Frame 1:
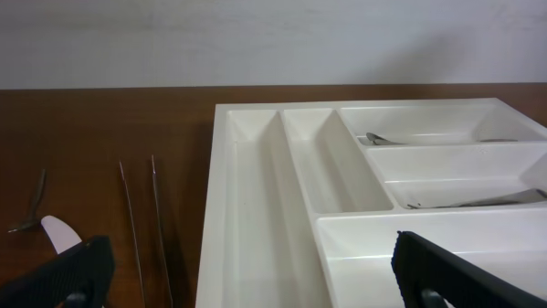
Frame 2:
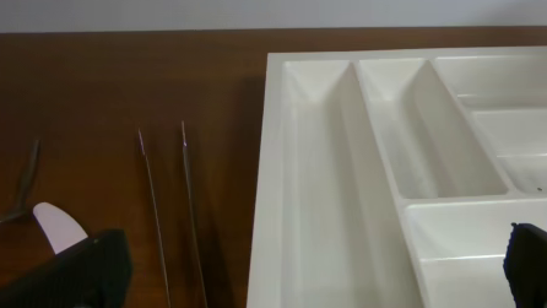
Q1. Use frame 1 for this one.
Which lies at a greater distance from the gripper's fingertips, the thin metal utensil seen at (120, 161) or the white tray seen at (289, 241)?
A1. thin metal utensil

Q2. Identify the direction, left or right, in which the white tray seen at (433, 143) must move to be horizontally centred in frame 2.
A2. left

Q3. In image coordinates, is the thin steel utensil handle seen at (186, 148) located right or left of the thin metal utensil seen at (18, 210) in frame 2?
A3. right

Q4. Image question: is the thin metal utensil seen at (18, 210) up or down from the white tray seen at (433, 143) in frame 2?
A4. down

